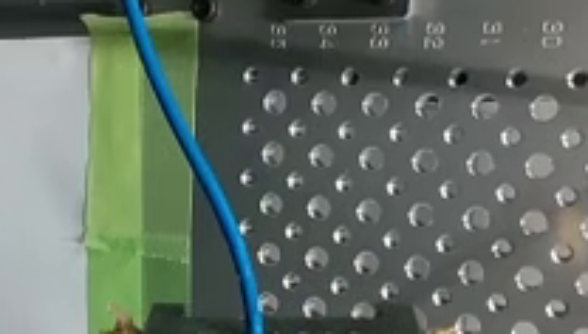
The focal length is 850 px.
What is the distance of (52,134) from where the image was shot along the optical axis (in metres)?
0.373

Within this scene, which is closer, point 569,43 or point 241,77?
point 569,43

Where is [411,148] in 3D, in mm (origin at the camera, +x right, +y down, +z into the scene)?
(43, -7, 319)

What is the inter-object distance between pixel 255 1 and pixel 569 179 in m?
0.135

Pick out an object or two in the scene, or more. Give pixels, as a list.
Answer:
- blue cable (187, 142)

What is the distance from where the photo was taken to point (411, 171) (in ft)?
1.046

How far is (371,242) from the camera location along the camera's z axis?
0.325 metres

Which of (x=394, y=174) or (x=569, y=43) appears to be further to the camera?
(x=394, y=174)

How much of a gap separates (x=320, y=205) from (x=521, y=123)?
0.263 feet

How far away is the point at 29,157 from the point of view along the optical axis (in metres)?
0.378

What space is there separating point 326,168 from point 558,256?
91 millimetres

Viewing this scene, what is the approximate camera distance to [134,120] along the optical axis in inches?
14.07

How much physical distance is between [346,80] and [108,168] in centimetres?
11.0

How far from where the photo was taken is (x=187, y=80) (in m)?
0.348

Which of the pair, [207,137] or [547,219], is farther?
[207,137]

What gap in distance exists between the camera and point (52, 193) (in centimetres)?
37.4

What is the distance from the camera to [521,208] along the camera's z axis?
306mm

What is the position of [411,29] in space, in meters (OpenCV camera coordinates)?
(0.042, -0.049, 0.317)
